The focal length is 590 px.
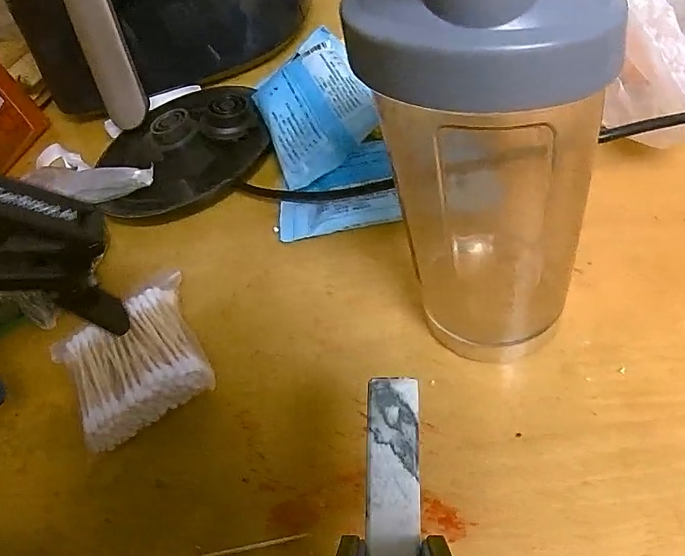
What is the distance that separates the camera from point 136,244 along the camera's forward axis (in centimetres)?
38.7

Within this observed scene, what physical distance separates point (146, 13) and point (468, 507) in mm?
432

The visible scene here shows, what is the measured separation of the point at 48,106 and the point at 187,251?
14.33 inches

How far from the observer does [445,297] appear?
0.828 ft

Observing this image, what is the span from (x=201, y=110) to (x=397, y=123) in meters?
0.293

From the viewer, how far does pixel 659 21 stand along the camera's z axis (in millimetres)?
277

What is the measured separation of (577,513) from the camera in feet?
0.724

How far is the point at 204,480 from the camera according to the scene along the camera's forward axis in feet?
0.875

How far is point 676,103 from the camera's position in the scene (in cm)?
27.1

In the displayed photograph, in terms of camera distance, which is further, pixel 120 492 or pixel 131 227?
pixel 131 227

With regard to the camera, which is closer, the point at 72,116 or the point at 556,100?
the point at 556,100

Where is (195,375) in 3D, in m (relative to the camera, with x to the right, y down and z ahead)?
(-0.072, 0.046, 0.286)

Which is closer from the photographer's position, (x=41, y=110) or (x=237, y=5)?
(x=237, y=5)

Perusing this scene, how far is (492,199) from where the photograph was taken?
0.194 meters

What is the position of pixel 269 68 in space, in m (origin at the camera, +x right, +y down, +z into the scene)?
(-0.065, -0.187, 0.503)

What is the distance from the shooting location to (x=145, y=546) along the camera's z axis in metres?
0.251

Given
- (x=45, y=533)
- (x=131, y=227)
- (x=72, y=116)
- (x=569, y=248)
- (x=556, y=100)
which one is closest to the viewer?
(x=556, y=100)

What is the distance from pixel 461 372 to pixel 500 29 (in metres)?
0.172

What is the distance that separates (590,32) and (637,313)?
0.580ft

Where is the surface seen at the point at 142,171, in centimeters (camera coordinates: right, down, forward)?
(-12.5, -7.1, 36.0)

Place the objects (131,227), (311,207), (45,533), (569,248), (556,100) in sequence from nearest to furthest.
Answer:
(556,100), (569,248), (45,533), (311,207), (131,227)

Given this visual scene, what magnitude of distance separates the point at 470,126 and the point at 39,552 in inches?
11.09

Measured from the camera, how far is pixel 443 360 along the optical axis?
11.10 inches
